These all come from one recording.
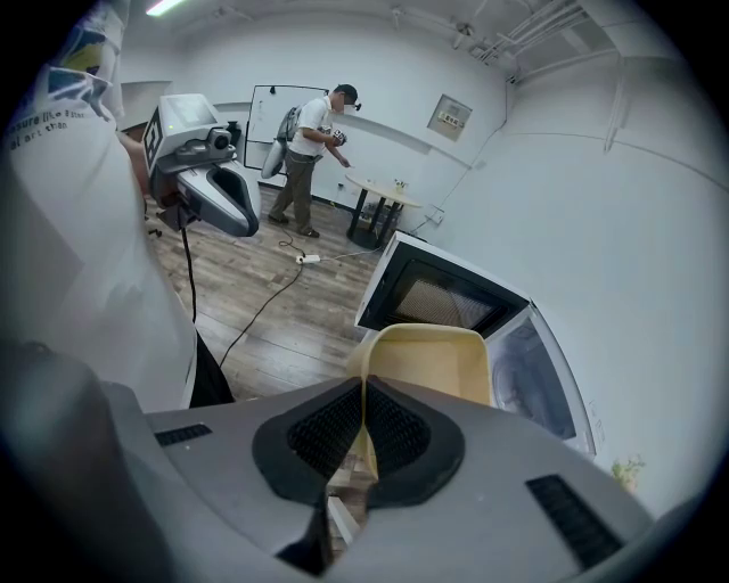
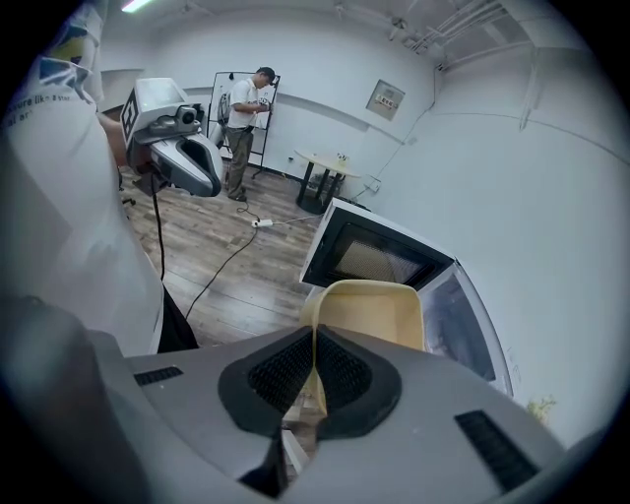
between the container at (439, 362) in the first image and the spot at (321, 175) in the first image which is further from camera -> The spot at (321, 175) in the first image.
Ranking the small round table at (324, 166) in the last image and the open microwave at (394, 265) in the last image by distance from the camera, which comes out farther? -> The small round table.
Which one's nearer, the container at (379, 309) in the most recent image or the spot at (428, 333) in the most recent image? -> The container at (379, 309) in the most recent image.
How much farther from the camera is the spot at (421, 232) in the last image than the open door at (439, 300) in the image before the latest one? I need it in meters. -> 1.09 metres.
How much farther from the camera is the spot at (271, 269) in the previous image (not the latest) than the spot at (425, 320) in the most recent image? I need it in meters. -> 1.00 metres.
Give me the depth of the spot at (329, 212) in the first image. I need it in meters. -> About 2.52 metres.
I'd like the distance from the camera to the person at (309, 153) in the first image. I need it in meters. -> About 1.27 metres.
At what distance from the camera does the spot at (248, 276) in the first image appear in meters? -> About 1.26 metres.
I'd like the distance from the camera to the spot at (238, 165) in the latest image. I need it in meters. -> About 1.50 metres.
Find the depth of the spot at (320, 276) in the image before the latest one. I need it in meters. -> About 1.54 metres.
